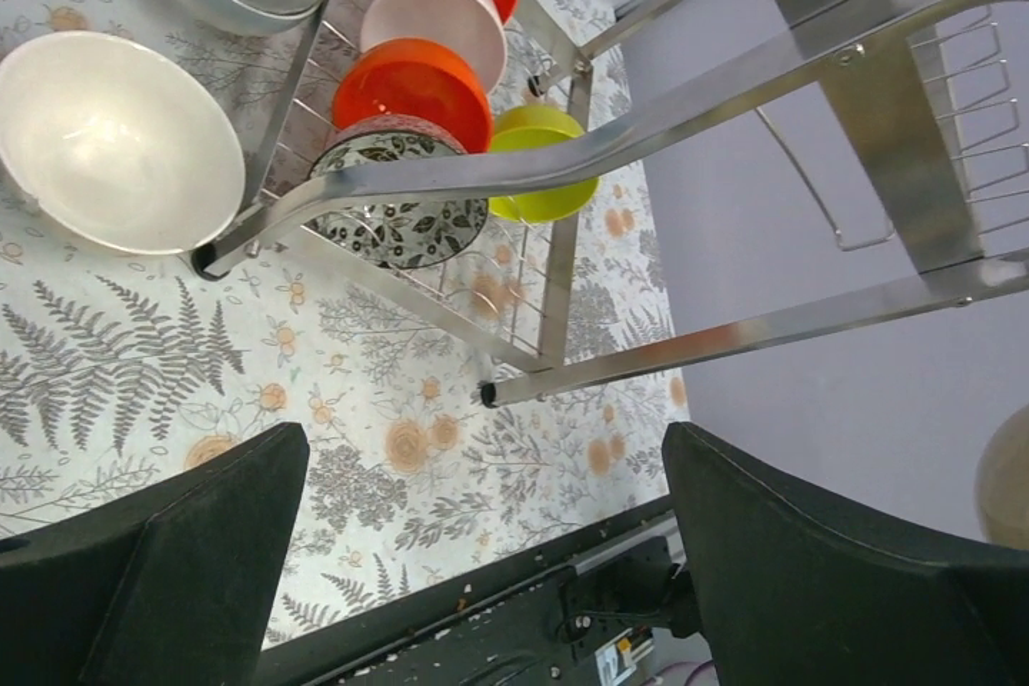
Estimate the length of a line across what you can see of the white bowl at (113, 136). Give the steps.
True size ~ 10.7 cm
Opposite edges: (65, 227), (164, 58)
Size in the image = sqrt((164 - 65)**2 + (227 - 58)**2) = 196 px
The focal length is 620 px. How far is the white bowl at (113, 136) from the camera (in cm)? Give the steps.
Depth = focal length * true size / size in the image = 620 * 10.7 / 196 = 33.8 cm
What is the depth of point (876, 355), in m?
0.742
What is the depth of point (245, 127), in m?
0.429
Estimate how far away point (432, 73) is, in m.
0.391
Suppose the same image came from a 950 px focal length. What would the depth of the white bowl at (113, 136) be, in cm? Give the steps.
Depth = focal length * true size / size in the image = 950 * 10.7 / 196 = 51.9 cm
